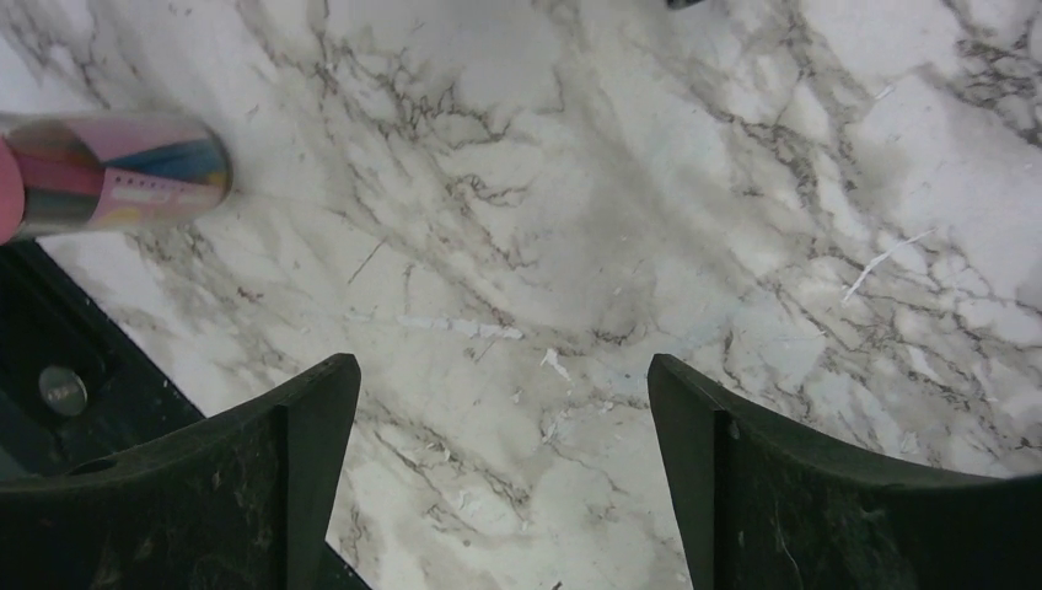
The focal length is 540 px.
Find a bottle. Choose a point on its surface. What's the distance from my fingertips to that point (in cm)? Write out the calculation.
Where the fingertips would meet: pixel (505, 366), depth: about 14.9 cm
Bottle: pixel (102, 171), depth: about 18.7 cm
Forward = object depth - fingertip depth = 18.7 - 14.9 = 3.8 cm
Right of the fingertips: about -14.4 cm
Down from the fingertips: about -6.4 cm
Straight-line distance = sqrt(forward^2 + right^2 + down^2) = sqrt(3.8^2 + (-14.4)^2 + (-6.4)^2) = 16.2 cm
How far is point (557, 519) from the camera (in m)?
0.272
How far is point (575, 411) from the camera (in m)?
0.253
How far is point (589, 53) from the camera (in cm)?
21.0
